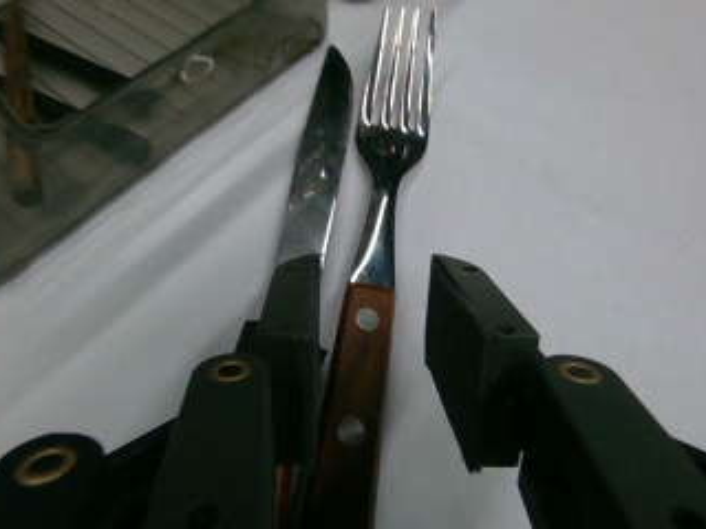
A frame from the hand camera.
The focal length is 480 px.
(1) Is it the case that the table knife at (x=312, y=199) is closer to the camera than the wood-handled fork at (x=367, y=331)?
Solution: no
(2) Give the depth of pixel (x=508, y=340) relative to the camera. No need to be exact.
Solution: 7cm
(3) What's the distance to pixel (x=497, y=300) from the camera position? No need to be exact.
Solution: 8cm
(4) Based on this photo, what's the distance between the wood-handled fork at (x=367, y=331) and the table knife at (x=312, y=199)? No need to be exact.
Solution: 5cm
